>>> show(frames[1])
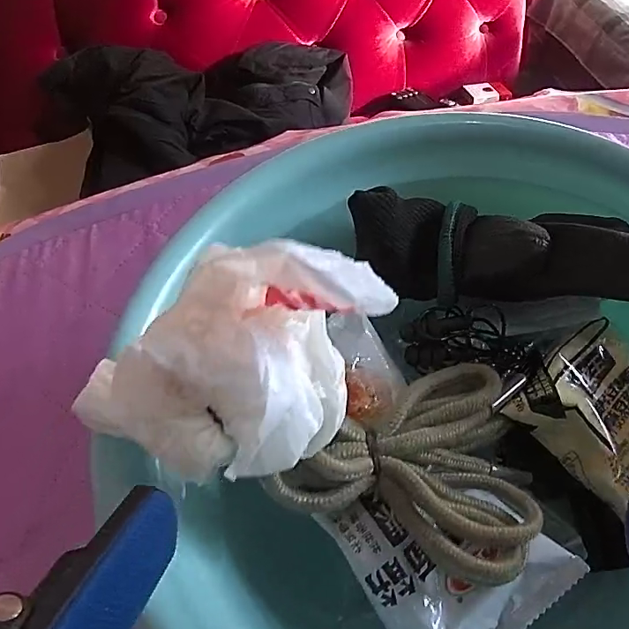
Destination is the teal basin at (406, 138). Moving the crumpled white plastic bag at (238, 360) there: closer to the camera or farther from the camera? farther
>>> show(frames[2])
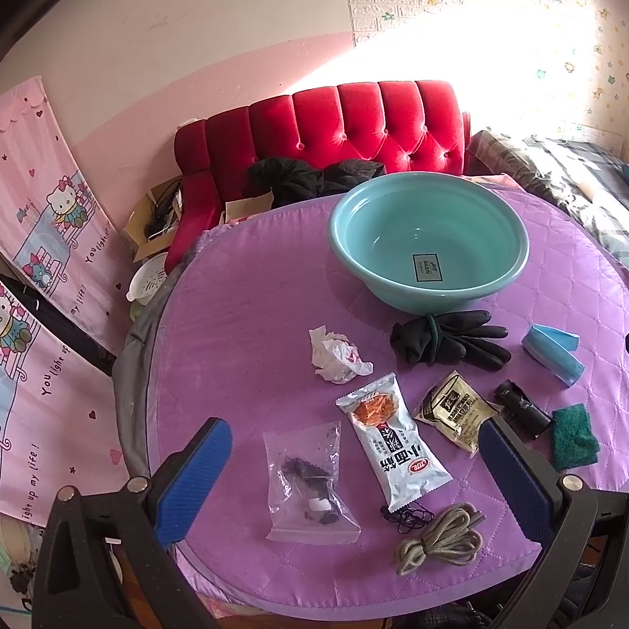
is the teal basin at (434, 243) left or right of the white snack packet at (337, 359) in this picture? right
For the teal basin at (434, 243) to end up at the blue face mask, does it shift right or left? right
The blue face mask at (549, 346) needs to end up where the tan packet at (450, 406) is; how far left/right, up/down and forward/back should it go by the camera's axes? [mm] left: 135, down: 67, forward: 5
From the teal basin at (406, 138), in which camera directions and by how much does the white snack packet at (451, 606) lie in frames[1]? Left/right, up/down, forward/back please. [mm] right: 13, down: 177, back: 71
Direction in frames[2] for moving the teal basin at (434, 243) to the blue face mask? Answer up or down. down
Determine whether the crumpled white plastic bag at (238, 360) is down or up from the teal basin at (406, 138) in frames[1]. down
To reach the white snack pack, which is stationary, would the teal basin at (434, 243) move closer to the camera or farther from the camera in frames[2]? closer
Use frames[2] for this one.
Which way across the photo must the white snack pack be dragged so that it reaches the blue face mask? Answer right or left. right
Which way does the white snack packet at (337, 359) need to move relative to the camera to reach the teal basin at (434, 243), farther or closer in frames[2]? farther
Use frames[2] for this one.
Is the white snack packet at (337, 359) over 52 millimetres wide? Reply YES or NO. YES
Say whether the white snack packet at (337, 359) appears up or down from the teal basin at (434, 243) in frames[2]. down
